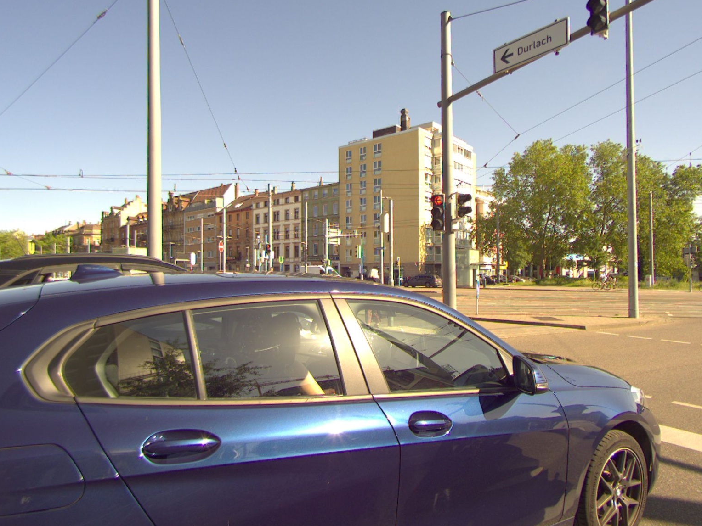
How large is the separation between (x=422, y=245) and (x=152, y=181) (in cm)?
6335

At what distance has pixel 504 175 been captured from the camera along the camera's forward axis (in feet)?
234

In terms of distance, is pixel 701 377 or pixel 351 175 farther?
pixel 351 175

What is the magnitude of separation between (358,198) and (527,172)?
25642mm

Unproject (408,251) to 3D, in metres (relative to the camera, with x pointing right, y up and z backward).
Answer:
(8.62, 1.71, -69.44)

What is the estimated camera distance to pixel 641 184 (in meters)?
63.5

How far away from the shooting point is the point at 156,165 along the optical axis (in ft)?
27.6

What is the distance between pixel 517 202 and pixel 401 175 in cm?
1717

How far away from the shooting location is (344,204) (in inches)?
3055

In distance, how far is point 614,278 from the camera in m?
54.5

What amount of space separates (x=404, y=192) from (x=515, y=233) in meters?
17.1

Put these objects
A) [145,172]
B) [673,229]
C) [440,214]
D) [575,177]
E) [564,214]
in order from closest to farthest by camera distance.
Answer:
1. [145,172]
2. [440,214]
3. [575,177]
4. [564,214]
5. [673,229]

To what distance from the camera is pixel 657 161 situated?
245ft

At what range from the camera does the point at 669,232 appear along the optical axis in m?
64.8

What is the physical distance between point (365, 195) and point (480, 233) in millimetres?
19570

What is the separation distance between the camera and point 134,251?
14.5 ft

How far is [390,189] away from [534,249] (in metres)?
26.6

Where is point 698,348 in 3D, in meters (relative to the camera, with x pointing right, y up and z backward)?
(6.66, -1.59, -9.14)

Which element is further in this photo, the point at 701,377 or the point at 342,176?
the point at 342,176

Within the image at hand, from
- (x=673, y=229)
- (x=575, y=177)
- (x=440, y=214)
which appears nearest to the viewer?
(x=440, y=214)

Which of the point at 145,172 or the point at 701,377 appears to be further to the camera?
the point at 145,172

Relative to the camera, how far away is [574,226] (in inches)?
2489

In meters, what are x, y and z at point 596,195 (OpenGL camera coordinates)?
(37.54, 9.95, -72.07)
